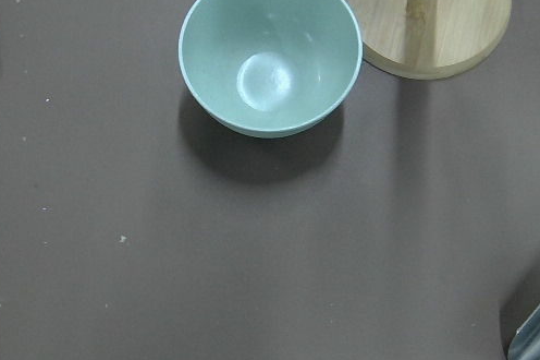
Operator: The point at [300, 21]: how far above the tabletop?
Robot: 2.6 centimeters
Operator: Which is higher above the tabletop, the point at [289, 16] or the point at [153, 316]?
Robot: the point at [289, 16]
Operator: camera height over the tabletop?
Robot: 38.8 centimeters
